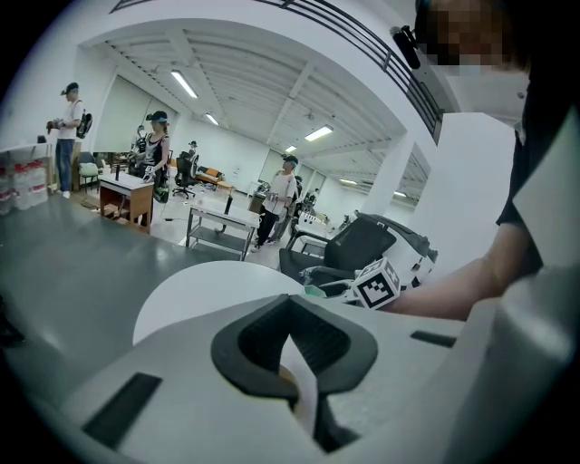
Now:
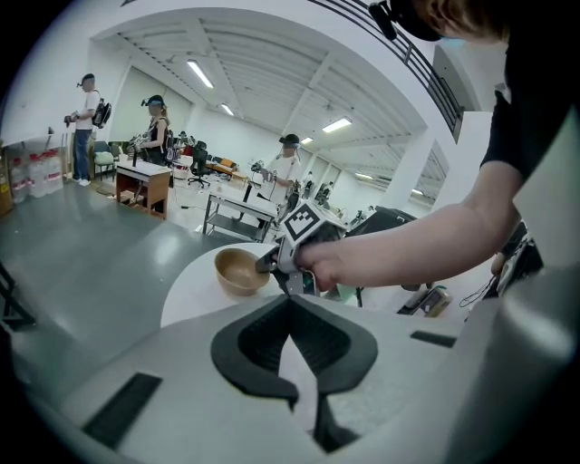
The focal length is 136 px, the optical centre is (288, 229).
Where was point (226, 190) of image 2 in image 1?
[207, 203]
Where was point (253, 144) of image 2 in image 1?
[238, 153]
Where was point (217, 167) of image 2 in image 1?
[202, 177]
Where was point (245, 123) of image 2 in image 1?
[229, 133]
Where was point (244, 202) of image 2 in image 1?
[225, 214]
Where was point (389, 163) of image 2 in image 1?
[371, 168]
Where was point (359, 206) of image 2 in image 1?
[345, 210]
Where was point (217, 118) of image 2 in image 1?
[202, 127]
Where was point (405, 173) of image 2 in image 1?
[386, 177]
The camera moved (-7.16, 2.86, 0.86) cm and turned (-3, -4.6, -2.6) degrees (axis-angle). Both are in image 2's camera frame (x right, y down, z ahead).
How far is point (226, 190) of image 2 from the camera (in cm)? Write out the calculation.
In image 1: (207, 203)
Lens distortion: too large to triangulate
Depth by eye: about 137.7 cm
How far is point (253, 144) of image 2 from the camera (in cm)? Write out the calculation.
In image 1: (238, 153)
Lens distortion: too large to triangulate
Depth by eye: about 496.1 cm
